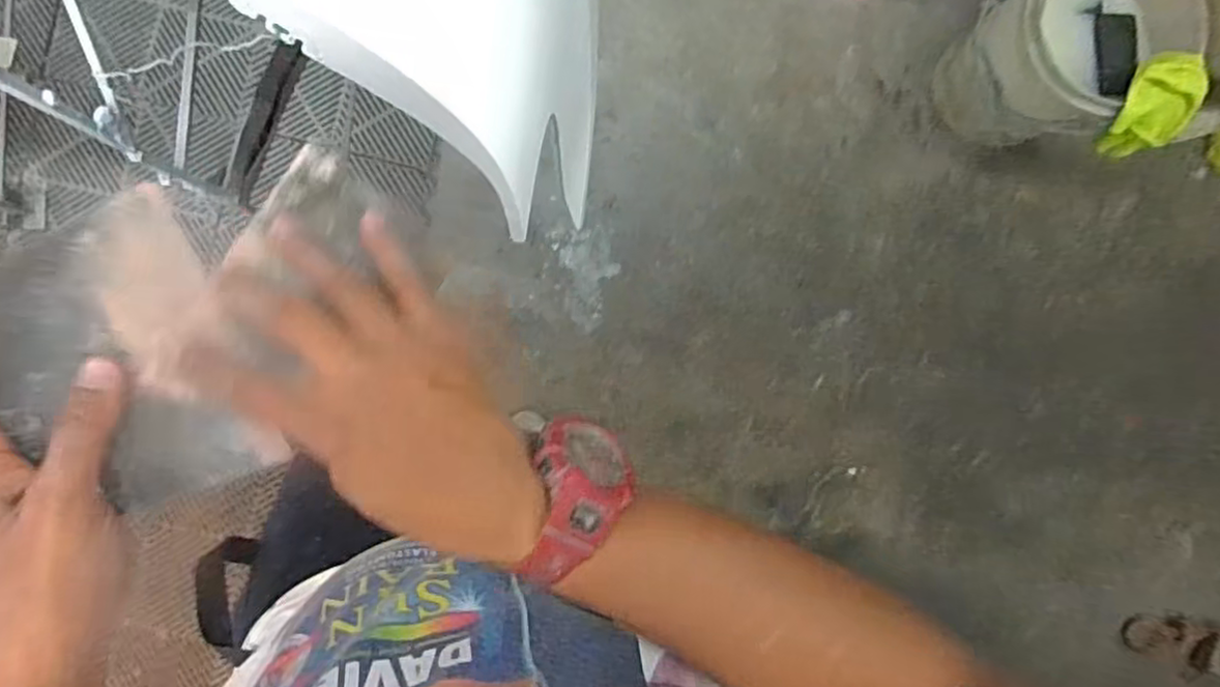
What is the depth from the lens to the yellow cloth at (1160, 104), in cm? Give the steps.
Edge pixels: (1180, 52), (1122, 157)
Actual span across the view ≈ 19.9 cm
Span in the image = √((1180 - 1122)² + (157 - 52)²) = 120 px
Focal length ≈ 690 px
Distance from the camera = focal length × actual span / span in the image = 690 × 19.9 / 120 = 114.4 cm
